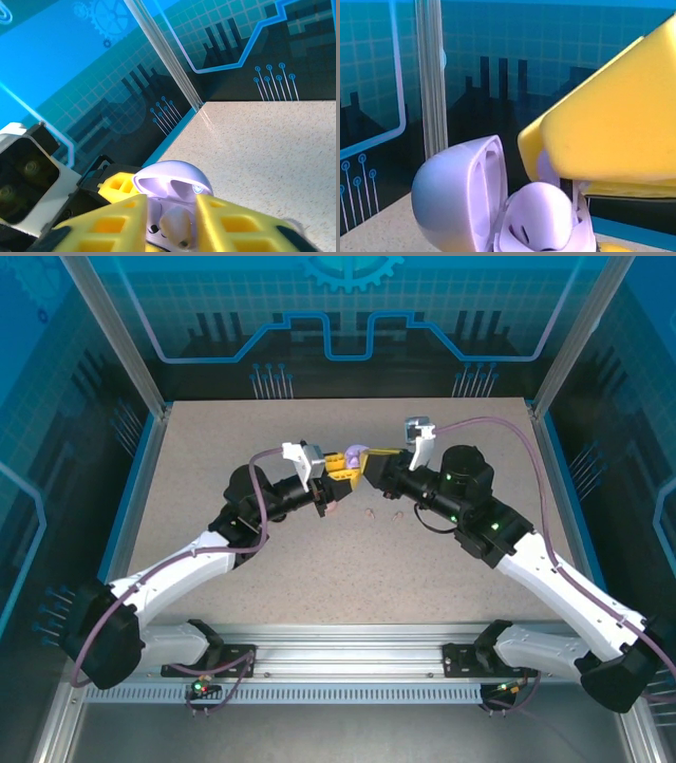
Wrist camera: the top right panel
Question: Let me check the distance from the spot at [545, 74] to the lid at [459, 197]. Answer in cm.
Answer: About 67.6 cm.

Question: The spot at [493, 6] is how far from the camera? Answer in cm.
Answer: About 74.2 cm.

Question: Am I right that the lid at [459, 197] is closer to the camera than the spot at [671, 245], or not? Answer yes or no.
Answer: Yes.

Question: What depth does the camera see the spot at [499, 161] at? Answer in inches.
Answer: About 3.7 in.

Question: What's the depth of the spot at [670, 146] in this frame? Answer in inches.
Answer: About 2.8 in.

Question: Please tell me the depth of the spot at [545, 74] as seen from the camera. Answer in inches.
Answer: About 28.8 in.

